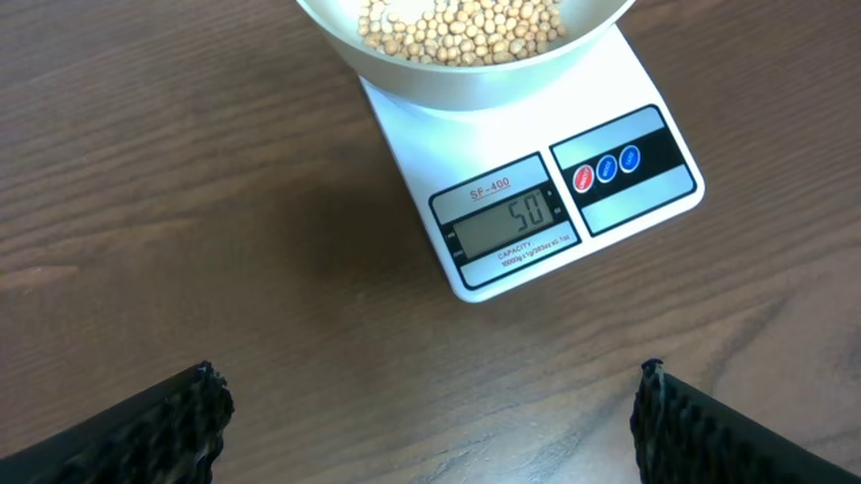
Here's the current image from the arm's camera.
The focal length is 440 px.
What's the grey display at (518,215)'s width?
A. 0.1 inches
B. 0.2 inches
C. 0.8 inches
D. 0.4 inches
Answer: C
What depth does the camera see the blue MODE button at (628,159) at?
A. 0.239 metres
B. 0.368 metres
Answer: A
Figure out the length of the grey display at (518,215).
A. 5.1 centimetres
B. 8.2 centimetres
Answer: A
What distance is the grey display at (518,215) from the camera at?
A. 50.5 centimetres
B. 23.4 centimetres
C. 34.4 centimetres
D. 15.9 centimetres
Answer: B
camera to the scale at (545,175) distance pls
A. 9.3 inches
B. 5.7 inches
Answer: A
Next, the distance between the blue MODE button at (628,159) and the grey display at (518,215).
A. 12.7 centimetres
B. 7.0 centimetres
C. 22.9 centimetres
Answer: B
